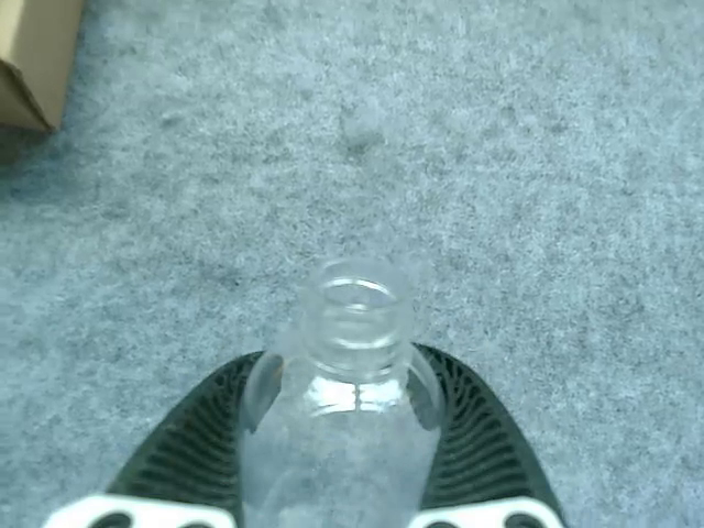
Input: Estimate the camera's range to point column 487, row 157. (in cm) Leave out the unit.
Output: 18.9
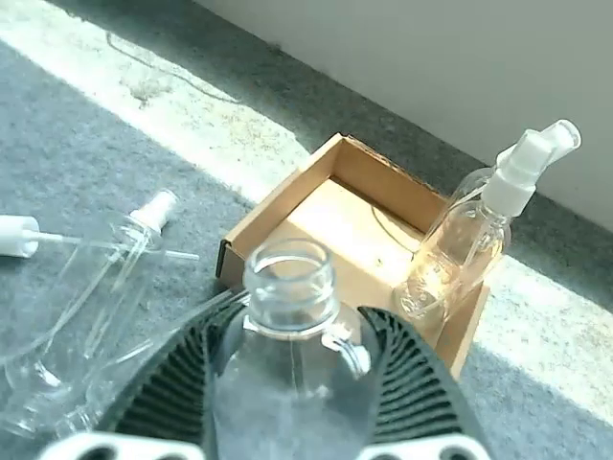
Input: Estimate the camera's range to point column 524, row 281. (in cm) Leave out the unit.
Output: 35.8
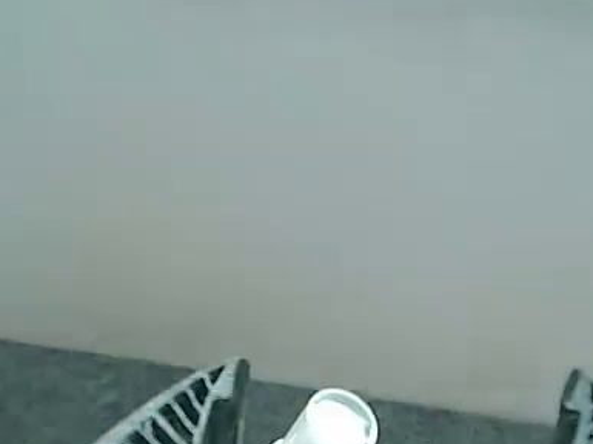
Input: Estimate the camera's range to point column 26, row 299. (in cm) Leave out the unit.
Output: 37.1
